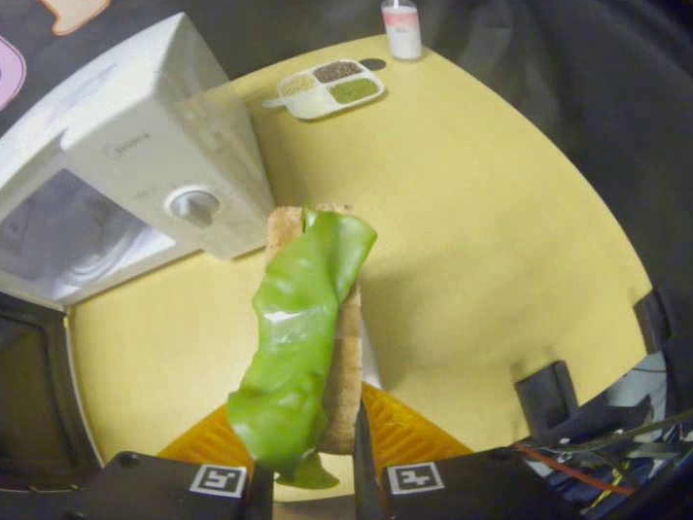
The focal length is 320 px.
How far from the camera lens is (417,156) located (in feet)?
1.20

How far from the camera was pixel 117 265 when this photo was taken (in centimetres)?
33.8

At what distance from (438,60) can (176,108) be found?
494 mm

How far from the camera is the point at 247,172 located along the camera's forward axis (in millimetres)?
284

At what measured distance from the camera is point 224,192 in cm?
24.1

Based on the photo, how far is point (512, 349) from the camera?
269 millimetres

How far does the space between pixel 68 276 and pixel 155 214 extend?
29.1cm

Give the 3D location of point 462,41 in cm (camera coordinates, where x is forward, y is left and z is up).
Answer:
(54.8, -31.1, 60.3)

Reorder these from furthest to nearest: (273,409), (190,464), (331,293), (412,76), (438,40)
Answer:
1. (438,40)
2. (412,76)
3. (331,293)
4. (273,409)
5. (190,464)

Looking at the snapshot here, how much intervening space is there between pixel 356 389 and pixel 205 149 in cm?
19.7

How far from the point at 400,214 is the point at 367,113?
7.64 inches

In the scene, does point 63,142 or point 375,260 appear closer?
point 63,142

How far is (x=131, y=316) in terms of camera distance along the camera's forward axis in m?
0.35

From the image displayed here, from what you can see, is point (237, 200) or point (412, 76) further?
point (412, 76)

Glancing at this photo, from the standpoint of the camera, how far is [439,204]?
339mm

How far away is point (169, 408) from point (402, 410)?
0.33 meters

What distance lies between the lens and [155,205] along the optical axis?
222mm

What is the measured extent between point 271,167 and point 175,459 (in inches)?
15.63

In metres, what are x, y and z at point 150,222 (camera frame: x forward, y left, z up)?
(0.238, 0.173, 0.039)

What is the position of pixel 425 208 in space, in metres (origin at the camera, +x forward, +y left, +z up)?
(0.340, -0.089, 0.064)

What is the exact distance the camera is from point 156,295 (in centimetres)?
35.8

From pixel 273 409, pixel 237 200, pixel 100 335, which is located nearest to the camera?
pixel 273 409

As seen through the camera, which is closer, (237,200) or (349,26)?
(237,200)
